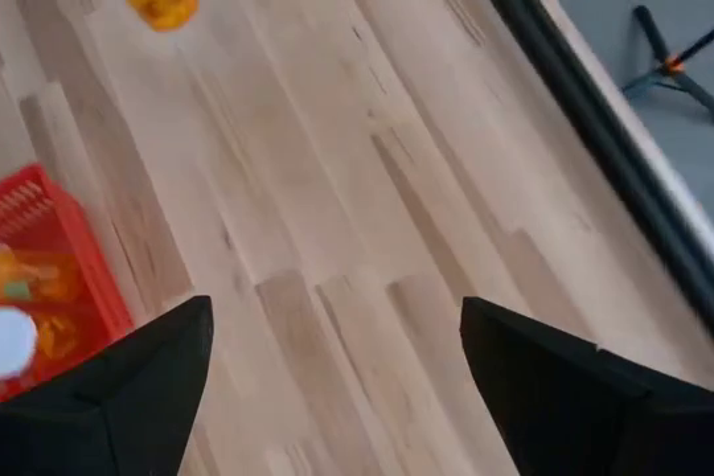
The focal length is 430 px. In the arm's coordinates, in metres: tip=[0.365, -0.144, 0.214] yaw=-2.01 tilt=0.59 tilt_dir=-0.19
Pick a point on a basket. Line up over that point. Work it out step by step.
Basket: at (25, 216)
Where the gripper would land: (363, 323)
Gap right in the picture ≈ -0.272 m
Gap up in the picture ≈ 0.085 m
Picture right, in the arm's axes = (cos(yaw), sin(yaw)) = (cos(-2.01), sin(-2.01)) = (-0.425, -0.905)
Picture up, in the arm's axes = (-sin(yaw), cos(yaw)) = (0.905, -0.425)
Move = gap right * picture right + gap up * picture up = -0.272 * (-0.425, -0.905) + 0.085 * (0.905, -0.425) = (0.193, 0.210) m
Target = tip + move = (0.365, -0.144) + (0.193, 0.210) = (0.558, 0.066) m
Length of the move = sqrt(0.193^2 + 0.210^2) = 0.285 m
Lined up before the move (within 0.02 m)? 0.285 >= 0.02, so no
